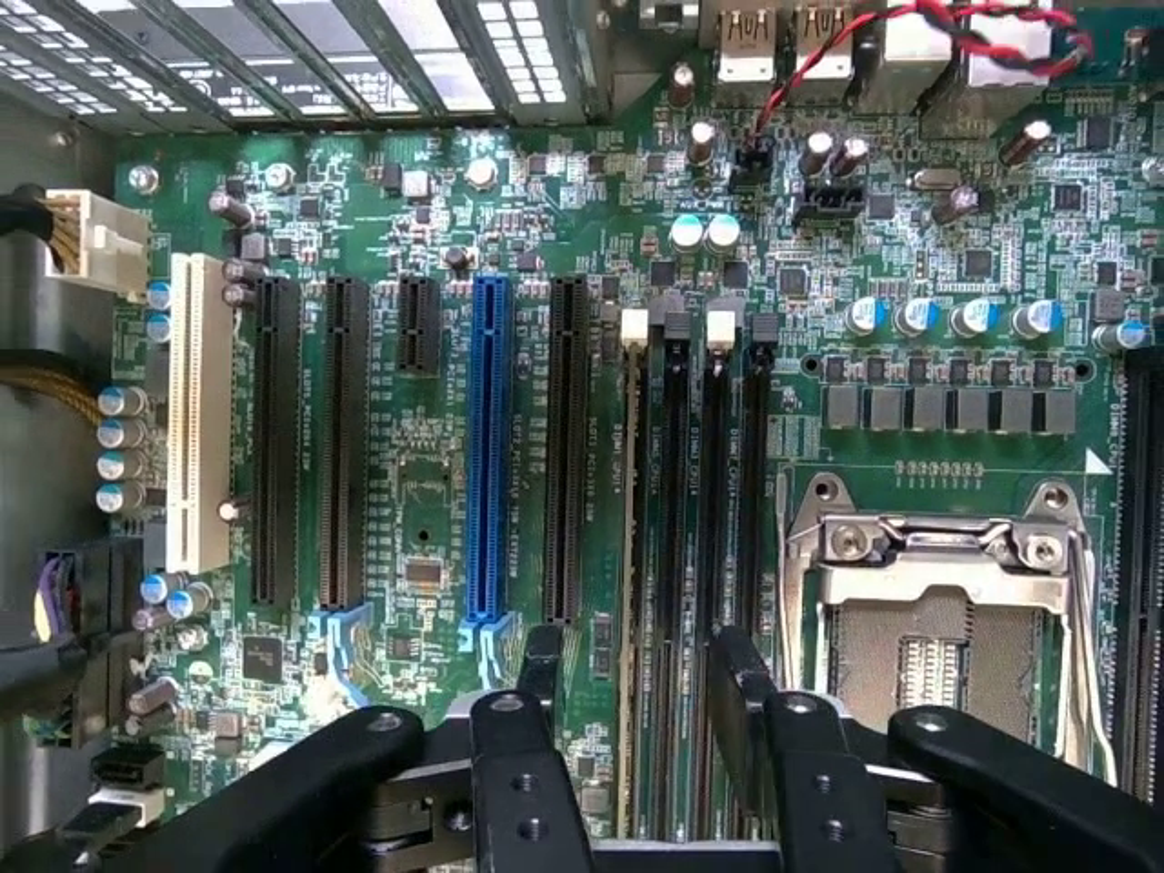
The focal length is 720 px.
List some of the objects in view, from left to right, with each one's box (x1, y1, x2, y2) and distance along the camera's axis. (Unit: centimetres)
1. cylindrical capacitor: [96, 449, 146, 482]; 20.0 cm
2. cylindrical capacitor: [127, 677, 180, 715]; 20.1 cm
3. white expansion slot: [166, 253, 233, 573]; 18.9 cm
4. cylindrical capacitor: [207, 189, 255, 229]; 19.5 cm
5. black expansion slot: [251, 278, 302, 607]; 19.2 cm
6. black expansion slot: [318, 278, 371, 609]; 19.4 cm
7. blue expansion slot: [464, 276, 513, 626]; 18.9 cm
8. black expansion slot: [544, 276, 589, 622]; 18.9 cm
9. cylindrical capacitor: [669, 213, 704, 253]; 18.1 cm
10. cylindrical capacitor: [687, 120, 715, 167]; 17.5 cm
11. cylindrical capacitor: [706, 215, 740, 255]; 17.9 cm
12. cylindrical capacitor: [798, 131, 833, 176]; 17.3 cm
13. cylindrical capacitor: [829, 138, 869, 178]; 17.2 cm
14. cylindrical capacitor: [844, 296, 886, 336]; 17.7 cm
15. cylindrical capacitor: [893, 298, 938, 336]; 17.5 cm
16. cylindrical capacitor: [931, 186, 980, 226]; 16.9 cm
17. cylindrical capacitor: [949, 298, 998, 338]; 17.3 cm
18. cylindrical capacitor: [998, 120, 1053, 167]; 16.7 cm
19. cylindrical capacitor: [1011, 300, 1062, 340]; 17.2 cm
20. cylindrical capacitor: [1091, 320, 1151, 355]; 17.1 cm

